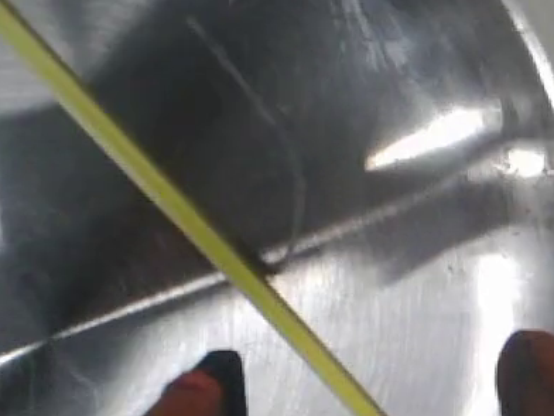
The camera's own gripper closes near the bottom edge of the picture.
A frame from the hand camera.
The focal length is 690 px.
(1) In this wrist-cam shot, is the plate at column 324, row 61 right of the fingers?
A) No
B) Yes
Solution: A)
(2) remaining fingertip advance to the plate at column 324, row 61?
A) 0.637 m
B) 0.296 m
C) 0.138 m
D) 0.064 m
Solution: D)
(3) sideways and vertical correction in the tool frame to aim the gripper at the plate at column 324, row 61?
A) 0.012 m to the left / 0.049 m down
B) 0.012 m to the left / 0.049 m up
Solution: B)
